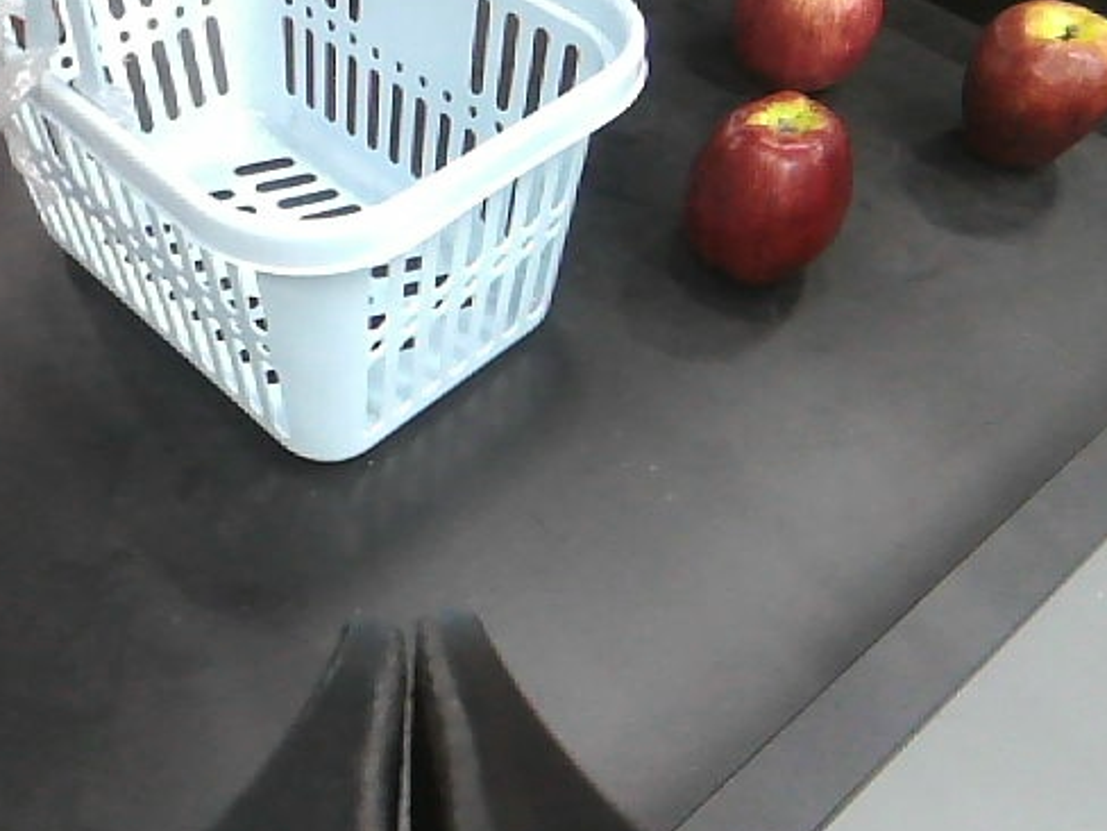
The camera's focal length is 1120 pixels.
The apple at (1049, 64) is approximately 69mm in width.
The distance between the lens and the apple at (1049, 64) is 546mm.
